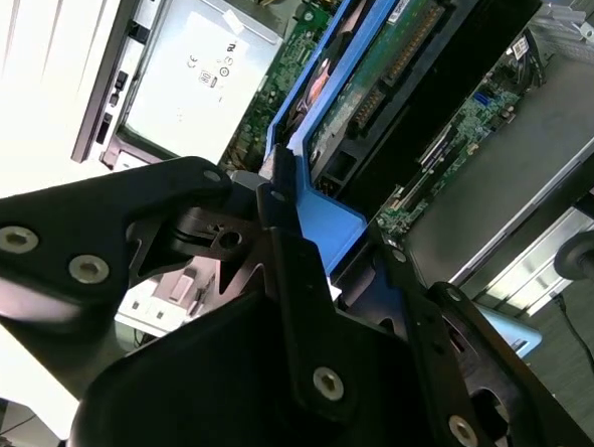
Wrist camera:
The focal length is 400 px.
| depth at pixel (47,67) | 16.7 inches. |
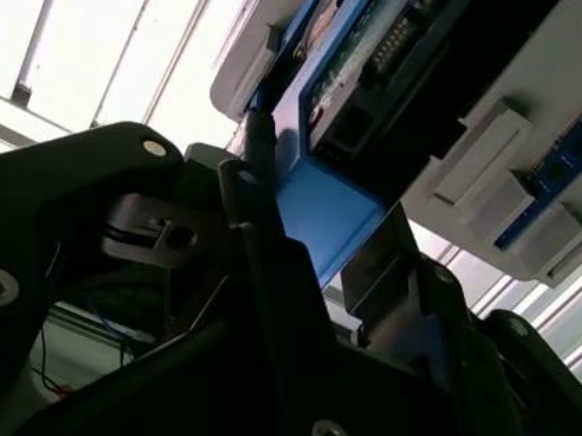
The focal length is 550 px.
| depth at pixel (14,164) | 3.3 inches. |
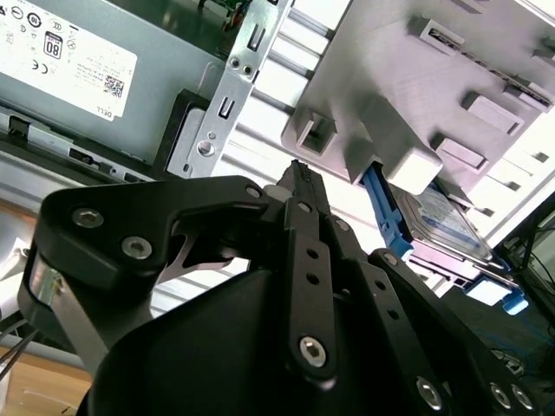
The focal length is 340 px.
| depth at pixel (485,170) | 14.5 inches. |
